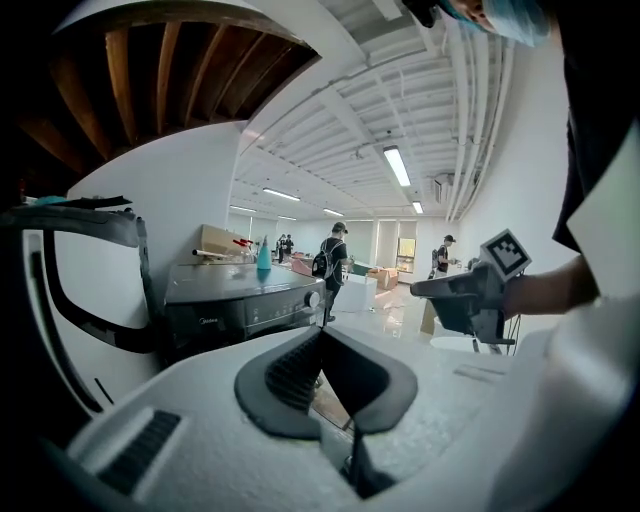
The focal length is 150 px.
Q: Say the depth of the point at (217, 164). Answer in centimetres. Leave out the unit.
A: 139.5
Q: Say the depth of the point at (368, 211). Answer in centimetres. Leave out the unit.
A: 506.8
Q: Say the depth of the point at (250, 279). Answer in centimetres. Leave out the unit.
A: 56.6
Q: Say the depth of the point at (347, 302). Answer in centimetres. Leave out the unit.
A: 312.0
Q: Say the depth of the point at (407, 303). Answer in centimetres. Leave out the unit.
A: 347.0
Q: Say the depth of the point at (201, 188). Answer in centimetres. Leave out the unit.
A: 131.4
